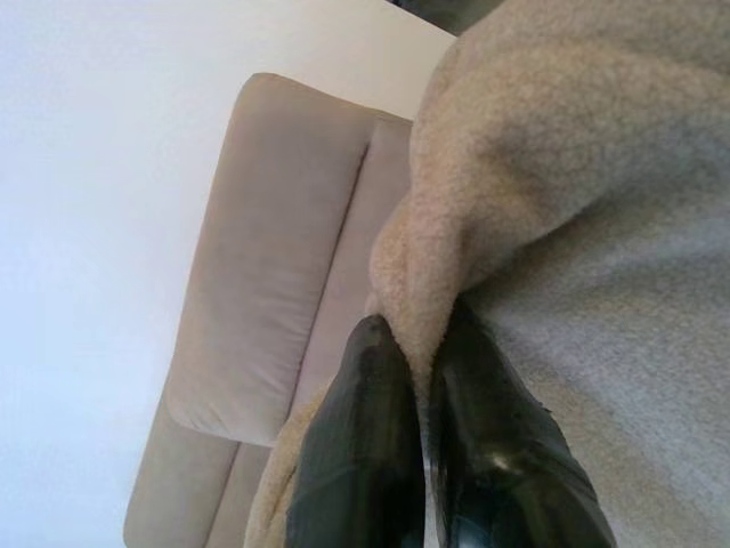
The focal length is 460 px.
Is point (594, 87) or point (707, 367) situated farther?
point (707, 367)

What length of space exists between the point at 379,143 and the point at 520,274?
0.687 metres

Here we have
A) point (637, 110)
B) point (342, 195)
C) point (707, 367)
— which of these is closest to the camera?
point (637, 110)

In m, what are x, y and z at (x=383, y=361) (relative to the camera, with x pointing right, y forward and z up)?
(0.003, 0.069, -0.012)

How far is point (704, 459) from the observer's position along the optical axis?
3.64 inches

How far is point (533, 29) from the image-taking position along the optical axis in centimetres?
7.0

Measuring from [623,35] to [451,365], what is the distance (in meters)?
0.055

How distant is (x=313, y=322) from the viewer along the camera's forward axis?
0.766 metres

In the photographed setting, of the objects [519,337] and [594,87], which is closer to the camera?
[594,87]

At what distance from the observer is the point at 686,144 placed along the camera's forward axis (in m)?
0.064

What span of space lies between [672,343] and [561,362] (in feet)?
0.064

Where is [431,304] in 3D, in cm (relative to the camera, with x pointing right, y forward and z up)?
(1.0, 7.2, -0.4)

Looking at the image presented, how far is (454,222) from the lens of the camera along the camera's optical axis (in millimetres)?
69

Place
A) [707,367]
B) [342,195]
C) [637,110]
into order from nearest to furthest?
1. [637,110]
2. [707,367]
3. [342,195]

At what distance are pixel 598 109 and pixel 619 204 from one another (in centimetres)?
1.7

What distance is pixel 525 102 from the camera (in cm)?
6.5

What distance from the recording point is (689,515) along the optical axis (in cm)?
9.8

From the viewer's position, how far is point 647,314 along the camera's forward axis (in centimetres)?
8.4

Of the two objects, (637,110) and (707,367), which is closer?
(637,110)

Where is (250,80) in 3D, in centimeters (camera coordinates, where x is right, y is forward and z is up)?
(-18.3, 72.3, 31.8)

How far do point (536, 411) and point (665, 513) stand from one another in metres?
0.063

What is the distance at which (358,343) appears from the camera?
7.4cm

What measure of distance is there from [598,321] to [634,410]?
0.073ft
